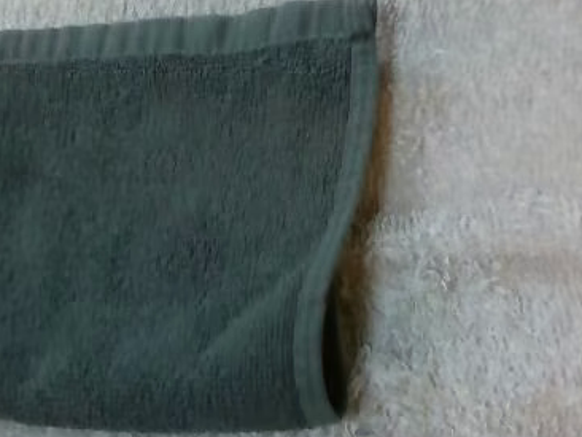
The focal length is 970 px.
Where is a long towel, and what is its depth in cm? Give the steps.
Pixel: (54, 224)
Edge pixels: (58, 29), (58, 425)
Apparent size = 425 - 29 = 396 px
True size: about 13.9 cm
Depth = focal length * true size / apparent size = 970 * 13.9 / 396 = 34.0 cm
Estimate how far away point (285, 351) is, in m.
0.275
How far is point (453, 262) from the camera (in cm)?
28.8
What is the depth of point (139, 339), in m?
0.299
